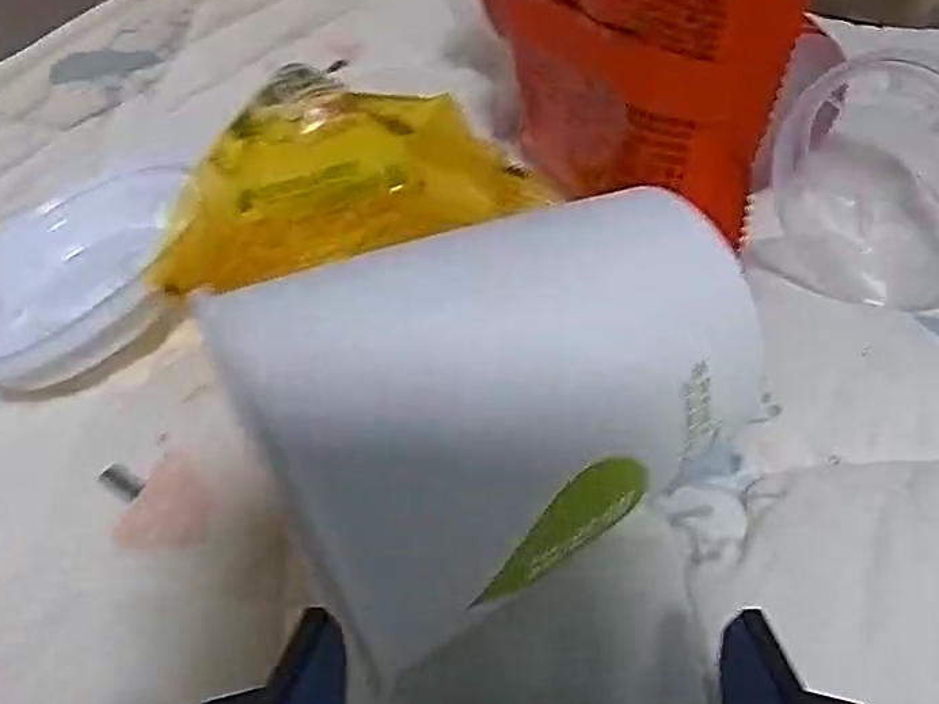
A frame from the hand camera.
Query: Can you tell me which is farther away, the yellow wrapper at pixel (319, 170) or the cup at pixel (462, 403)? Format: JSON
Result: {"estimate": "yellow wrapper"}
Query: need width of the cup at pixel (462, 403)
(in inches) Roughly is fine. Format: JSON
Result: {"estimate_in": 2}
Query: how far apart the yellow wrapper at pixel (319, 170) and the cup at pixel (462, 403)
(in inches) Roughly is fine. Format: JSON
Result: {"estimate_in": 4}
